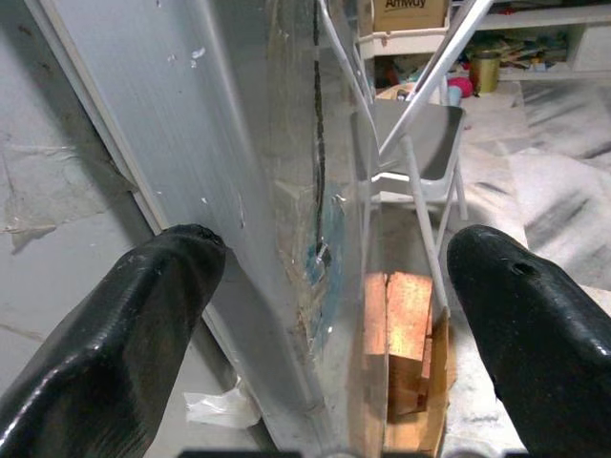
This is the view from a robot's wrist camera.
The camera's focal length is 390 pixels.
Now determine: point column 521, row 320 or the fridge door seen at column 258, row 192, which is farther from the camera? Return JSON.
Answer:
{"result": "fridge door seen at column 258, row 192"}
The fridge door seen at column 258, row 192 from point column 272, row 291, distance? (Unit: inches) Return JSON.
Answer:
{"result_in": 1.2}
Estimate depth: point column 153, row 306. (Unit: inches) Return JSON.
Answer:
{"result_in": 2.7}
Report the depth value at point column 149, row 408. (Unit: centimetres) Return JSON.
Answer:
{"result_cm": 6.8}
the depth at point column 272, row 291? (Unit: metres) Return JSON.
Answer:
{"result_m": 0.107}
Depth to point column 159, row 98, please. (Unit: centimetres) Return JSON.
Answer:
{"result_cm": 7.9}
